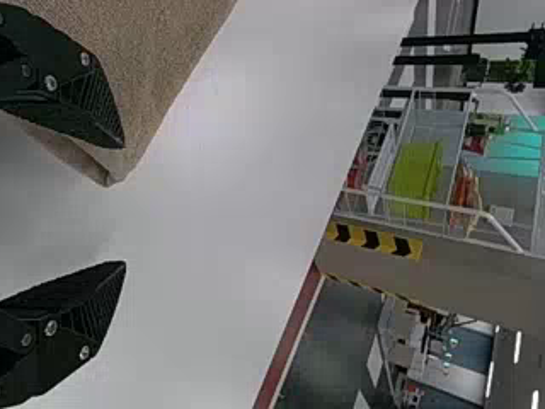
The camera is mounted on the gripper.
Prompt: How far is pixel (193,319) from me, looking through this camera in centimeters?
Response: Approximately 35 cm

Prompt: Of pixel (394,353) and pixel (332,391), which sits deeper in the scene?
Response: Pixel (394,353)

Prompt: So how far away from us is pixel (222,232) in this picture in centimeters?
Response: Approximately 36 cm

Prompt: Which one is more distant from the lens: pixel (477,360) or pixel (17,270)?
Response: Pixel (477,360)

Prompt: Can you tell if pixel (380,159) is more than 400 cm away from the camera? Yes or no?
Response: No

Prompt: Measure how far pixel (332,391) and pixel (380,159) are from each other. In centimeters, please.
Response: Approximately 333 cm

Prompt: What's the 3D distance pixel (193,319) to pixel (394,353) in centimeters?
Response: Approximately 822 cm

